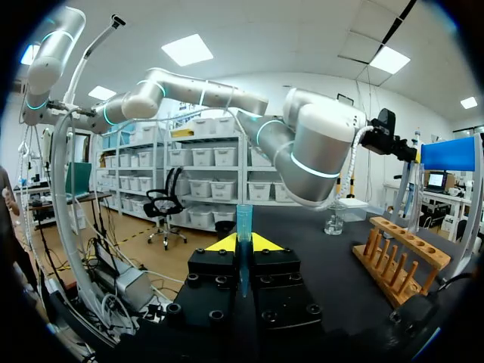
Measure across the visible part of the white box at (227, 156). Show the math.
Physical span: about 28.5 cm
Opposite edges: (215, 156), (237, 156)
Span in pixels = 237 - 215 = 22 px
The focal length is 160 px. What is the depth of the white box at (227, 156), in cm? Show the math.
Depth = focal length * physical span / span in pixels = 160 * 28.5 / 22 = 207.3 cm
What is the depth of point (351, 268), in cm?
22.6
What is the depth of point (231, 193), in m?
1.971
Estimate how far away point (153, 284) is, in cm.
93.1
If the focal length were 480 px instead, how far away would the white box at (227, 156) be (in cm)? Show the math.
Depth = focal length * physical span / span in pixels = 480 * 28.5 / 22 = 621.8 cm
